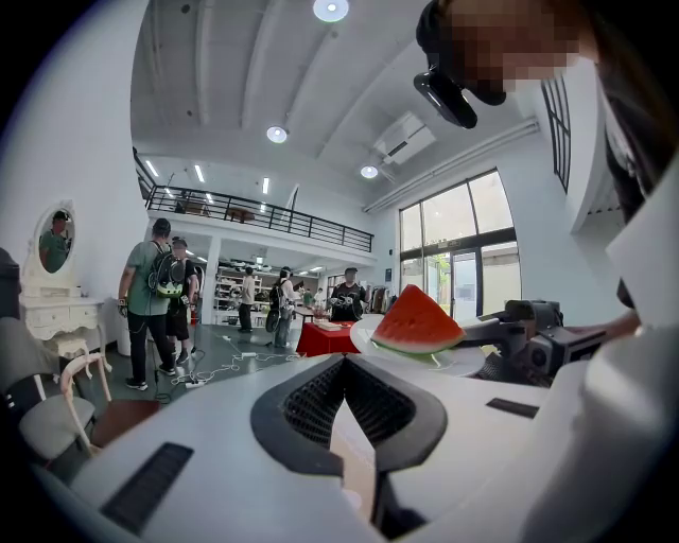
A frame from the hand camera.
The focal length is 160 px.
The distance between the lens and the point at (406, 267) is 5.2 m.
The point at (278, 344) sits 2.9 m from the camera.
In this image, the depth of the point at (213, 226) is roughly 3.6 m.
The distance of the point at (213, 226) from the point at (416, 190) is about 6.3 m.
The camera sees the point at (223, 265) at a depth of 3.9 m.
The point at (375, 311) appears at a camera distance of 5.2 m.
The estimated distance from the point at (406, 267) to the point at (278, 344) is 4.5 m.
In camera coordinates, the point at (328, 264) has a depth of 6.3 m.
